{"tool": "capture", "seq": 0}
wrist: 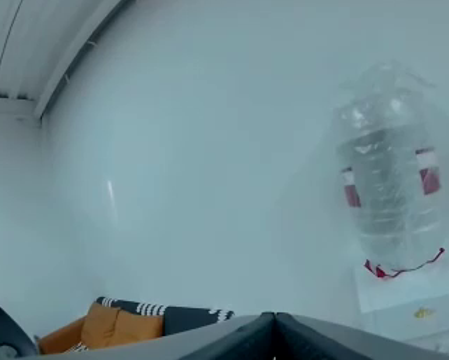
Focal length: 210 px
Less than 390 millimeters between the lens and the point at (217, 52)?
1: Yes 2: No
2
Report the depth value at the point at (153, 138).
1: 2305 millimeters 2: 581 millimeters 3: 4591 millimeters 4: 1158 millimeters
4
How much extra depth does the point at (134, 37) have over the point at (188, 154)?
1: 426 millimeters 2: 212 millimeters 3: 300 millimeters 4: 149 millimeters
3
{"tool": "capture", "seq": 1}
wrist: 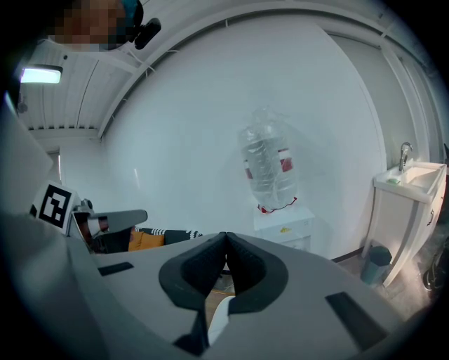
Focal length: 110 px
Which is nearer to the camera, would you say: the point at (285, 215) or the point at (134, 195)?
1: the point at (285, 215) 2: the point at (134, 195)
1
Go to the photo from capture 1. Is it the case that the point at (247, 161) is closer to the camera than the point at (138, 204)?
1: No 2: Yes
2
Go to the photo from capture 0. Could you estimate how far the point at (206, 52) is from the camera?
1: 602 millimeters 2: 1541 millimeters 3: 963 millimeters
3
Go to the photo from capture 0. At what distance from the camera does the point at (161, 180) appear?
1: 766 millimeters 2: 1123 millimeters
2
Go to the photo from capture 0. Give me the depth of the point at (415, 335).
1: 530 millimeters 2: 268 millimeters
2
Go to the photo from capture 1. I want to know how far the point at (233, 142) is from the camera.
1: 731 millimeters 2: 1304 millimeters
1
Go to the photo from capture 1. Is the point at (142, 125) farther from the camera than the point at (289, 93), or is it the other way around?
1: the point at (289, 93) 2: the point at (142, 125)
2
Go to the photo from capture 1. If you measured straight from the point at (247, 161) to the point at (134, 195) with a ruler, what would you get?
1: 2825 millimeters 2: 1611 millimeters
2
